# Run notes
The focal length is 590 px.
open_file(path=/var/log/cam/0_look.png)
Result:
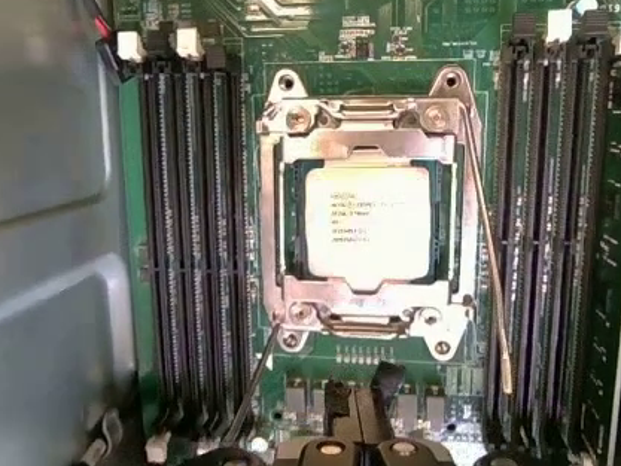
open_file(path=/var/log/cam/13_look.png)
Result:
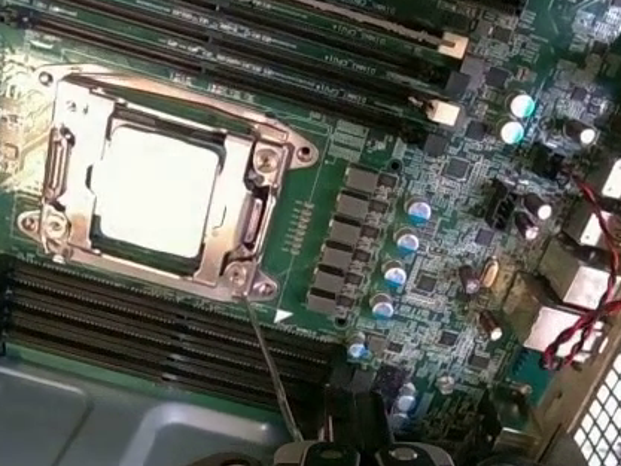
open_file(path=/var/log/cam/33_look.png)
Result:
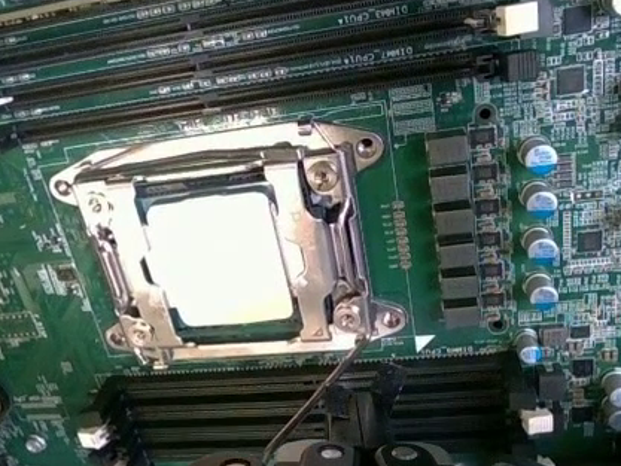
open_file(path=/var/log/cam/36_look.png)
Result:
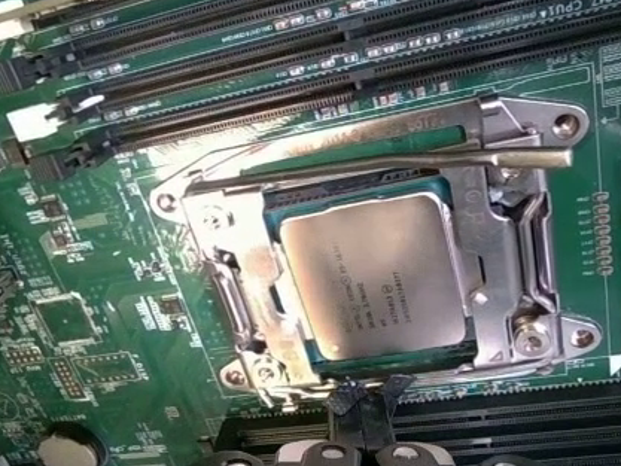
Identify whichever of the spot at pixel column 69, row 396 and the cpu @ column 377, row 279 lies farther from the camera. the spot at pixel column 69, row 396
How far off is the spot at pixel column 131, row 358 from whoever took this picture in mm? 173 millimeters
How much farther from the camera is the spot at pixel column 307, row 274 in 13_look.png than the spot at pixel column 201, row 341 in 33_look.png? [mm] 33 millimeters
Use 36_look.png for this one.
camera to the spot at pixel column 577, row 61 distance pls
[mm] 119 millimeters
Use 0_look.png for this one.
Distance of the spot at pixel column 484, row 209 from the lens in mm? 192 millimeters
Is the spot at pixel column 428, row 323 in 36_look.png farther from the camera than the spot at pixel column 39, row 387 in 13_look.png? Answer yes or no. no
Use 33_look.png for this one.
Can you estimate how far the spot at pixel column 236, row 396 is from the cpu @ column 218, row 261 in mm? 57 millimeters
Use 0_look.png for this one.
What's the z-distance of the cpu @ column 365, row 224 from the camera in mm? 201 millimeters
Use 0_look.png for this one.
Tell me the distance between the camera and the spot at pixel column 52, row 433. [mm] 185 millimeters
